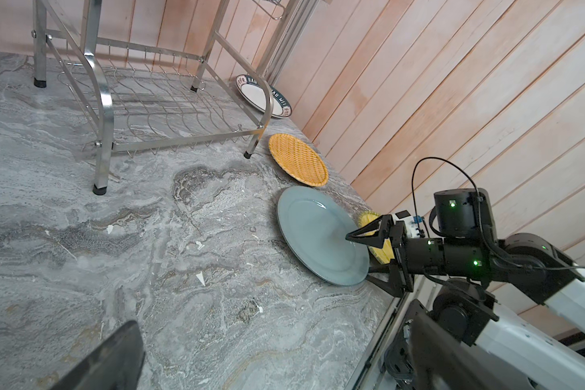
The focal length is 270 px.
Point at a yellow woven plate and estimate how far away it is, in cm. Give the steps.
Location: (292, 153)
Edges: (272, 135), (324, 184)
Apparent size = √((324 − 272)² + (184 − 135)²) = 71 px
Real size ≈ 17.5 cm
Depth = focal length × real size / apparent size = 270 × 17.5 / 71 = 66.5 cm
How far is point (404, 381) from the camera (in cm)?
40.8
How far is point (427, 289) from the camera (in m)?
0.624
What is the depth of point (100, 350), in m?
0.078
